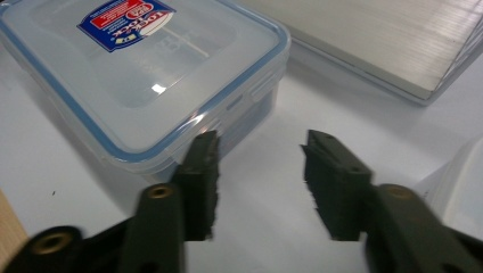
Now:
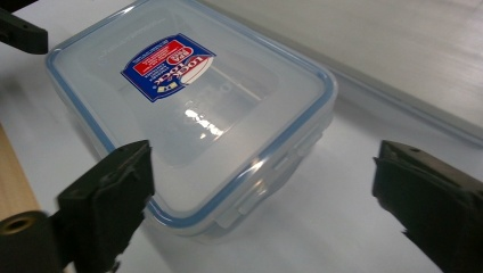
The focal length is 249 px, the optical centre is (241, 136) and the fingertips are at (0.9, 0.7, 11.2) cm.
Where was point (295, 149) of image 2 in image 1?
[249, 94]
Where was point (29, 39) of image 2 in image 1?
out of view
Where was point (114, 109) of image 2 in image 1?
[68, 59]
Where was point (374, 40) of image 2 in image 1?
[332, 11]
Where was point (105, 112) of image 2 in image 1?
[58, 61]
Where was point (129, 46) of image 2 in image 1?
[86, 2]
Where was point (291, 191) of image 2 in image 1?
[250, 147]
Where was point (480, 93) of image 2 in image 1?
[420, 58]
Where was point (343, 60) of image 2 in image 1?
[303, 29]
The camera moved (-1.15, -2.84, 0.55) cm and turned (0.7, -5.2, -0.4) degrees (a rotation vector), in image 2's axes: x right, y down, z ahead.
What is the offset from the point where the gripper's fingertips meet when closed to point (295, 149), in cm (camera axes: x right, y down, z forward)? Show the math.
In image 1: (249, 94)
Lens distortion: small
Without the rotation = (249, 94) rotated by (-0.7, 5.2, 0.4) degrees = (272, 97)
Disparity in y = 97 − 149 = -52 px
Pixels from centre = 97 − 136 = -39 px
Depth = (focal length × move down − pixels from centre × move ahead) / disparity = (249 × (-2.84) − (-39) × 0.55) / (-52) = (-707.16 − (-21.45)) / (-52) = -685.71 / (-52) = 13.2 cm
Right of the camera = (x − centre x) × depth / focal length = (295 − 241) × 13.2 / 249 = 2.9 cm
Down from the camera = (y − centre y) × depth / focal length = (149 − 136) × 13.2 / 249 = 0.7 cm
From the fingertips = (right, down, depth) − fingertips = (2.9, 0.7, 13.2) − (0.9, 0.7, 11.2) = (2.0, 0.0, 2.0) cm
Between the fingers? no
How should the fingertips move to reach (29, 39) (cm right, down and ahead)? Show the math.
In image 1: out of view, so can't triangulate
Estimated depth ≈ 17.0 cm
Right of the camera = (x − centre x) × depth / focal length = (29 − 241) × 17.0 / 249 = -14.5 cm
Down from the camera = (y − centre y) × depth / focal length = (39 − 136) × 17.0 / 249 = -6.6 cm
From the fingertips = (right, down, depth) − fingertips = (-14.5, -6.6, 17.0) − (0.9, 0.7, 11.2) = (-15.4, -7.3, 5.8) cm
Between the fingers? no
